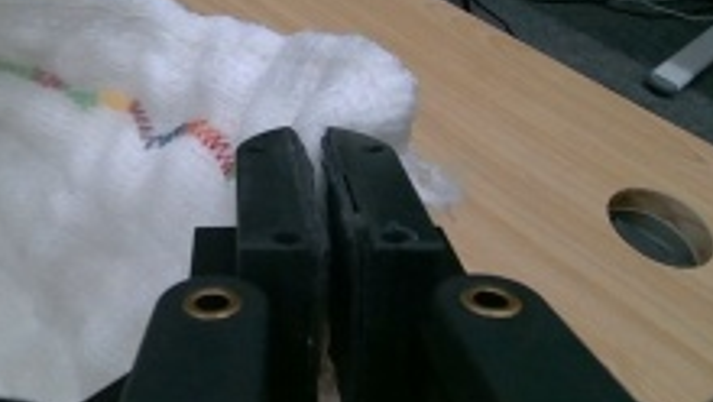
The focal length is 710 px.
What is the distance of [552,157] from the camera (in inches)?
15.33

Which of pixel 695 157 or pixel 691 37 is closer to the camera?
pixel 695 157

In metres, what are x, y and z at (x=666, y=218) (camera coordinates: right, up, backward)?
(0.157, -0.008, -0.391)

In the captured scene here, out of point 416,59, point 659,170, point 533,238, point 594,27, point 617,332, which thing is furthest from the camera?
point 594,27

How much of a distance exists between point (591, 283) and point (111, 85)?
9.74 inches

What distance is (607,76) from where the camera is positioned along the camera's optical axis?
1.68 metres

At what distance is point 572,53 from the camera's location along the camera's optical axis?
171.4cm

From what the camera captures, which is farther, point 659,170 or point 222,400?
point 659,170

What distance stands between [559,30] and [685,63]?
28.0 centimetres

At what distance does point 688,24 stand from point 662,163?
1.70 meters

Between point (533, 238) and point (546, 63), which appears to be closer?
point (533, 238)

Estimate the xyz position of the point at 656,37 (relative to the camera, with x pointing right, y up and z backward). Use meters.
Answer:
(0.733, 0.410, -1.834)

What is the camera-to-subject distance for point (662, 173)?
39.7 centimetres

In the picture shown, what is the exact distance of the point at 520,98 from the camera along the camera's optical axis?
0.42 metres

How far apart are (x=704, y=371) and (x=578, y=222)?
8.1 cm

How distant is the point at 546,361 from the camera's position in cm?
6.4

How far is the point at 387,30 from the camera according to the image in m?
0.44

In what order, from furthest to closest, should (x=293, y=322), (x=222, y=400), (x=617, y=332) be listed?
(x=617, y=332) → (x=293, y=322) → (x=222, y=400)

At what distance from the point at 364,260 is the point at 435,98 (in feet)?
1.10

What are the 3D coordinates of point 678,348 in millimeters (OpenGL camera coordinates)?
(131, -60, -320)

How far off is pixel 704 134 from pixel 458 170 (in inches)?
55.18

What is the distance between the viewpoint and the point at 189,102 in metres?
0.15

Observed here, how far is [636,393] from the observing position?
30.1cm
